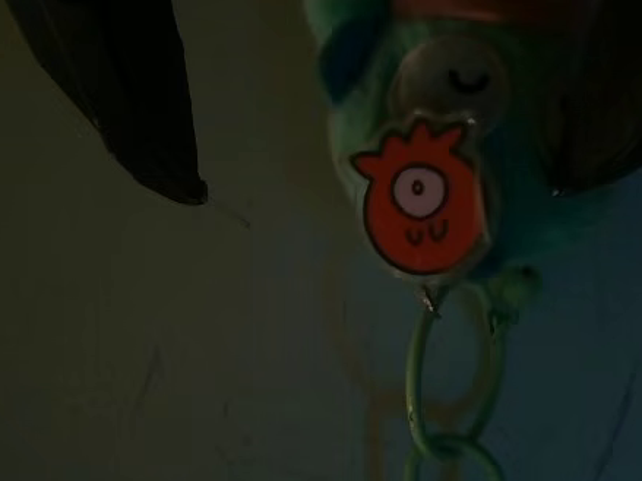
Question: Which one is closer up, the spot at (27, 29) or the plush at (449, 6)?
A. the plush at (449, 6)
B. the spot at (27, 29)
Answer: B. the spot at (27, 29)

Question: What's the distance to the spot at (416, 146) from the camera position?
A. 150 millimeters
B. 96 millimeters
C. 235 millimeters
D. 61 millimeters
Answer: B. 96 millimeters

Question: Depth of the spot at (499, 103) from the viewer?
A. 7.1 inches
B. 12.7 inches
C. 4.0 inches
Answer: C. 4.0 inches

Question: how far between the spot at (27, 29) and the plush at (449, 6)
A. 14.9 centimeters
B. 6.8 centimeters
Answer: B. 6.8 centimeters

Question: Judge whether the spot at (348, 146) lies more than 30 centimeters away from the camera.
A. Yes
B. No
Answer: B. No

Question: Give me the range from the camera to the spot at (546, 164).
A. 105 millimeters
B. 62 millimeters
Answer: A. 105 millimeters

